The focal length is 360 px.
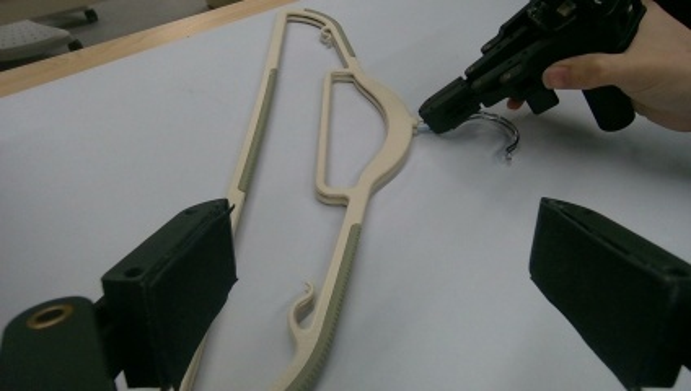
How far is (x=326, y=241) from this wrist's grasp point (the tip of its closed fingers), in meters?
0.102

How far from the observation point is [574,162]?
0.865 feet

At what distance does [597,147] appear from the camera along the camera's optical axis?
27.6 cm

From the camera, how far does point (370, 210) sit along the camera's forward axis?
228mm

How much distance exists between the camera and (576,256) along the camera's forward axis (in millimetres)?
79

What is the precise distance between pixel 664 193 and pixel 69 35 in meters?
1.948

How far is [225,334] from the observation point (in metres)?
0.173

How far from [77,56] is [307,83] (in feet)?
0.890

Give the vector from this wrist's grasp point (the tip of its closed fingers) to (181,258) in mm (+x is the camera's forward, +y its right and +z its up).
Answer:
(-43, -42, -5)

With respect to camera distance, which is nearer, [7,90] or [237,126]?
[237,126]

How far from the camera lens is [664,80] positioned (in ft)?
0.714

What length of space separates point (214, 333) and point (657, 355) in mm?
168

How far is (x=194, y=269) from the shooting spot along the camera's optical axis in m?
0.075

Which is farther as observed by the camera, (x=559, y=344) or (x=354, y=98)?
(x=354, y=98)

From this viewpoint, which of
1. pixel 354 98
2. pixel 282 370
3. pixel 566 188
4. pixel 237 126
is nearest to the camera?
pixel 282 370

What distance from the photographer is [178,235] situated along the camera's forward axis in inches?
2.96

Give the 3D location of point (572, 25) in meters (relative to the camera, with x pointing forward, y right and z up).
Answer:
(0.215, 0.139, 0.105)

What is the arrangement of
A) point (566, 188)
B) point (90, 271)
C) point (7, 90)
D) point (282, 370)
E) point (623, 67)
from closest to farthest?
point (282, 370)
point (90, 271)
point (623, 67)
point (566, 188)
point (7, 90)

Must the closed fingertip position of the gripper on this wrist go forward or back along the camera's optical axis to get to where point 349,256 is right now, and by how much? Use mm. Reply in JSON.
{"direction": "forward", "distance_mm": 87}

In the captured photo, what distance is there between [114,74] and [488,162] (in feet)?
1.107

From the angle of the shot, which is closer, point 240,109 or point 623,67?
point 623,67

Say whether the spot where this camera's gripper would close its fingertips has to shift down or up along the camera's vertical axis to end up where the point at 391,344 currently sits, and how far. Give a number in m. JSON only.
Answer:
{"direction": "down", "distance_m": 0.065}

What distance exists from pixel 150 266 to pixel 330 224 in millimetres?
158

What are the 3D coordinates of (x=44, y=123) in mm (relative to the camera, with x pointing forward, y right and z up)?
(278, -239, 58)

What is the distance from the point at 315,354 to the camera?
16.4cm

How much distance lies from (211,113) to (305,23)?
185mm

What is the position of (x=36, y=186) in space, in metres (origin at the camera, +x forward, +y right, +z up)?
(0.234, -0.206, 0.006)
